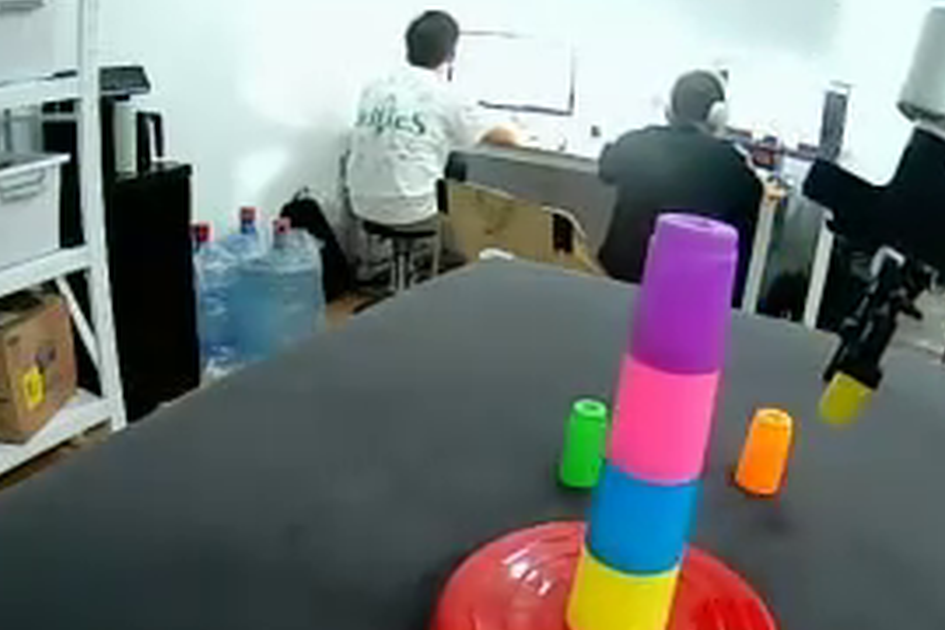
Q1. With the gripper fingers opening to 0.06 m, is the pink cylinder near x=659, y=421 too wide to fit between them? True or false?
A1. false

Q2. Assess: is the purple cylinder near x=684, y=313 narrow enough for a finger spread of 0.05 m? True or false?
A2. true

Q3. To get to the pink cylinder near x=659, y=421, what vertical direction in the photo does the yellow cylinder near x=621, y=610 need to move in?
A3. up

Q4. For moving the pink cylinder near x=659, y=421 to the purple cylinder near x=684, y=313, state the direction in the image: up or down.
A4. up

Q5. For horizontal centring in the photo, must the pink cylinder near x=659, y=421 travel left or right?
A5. left

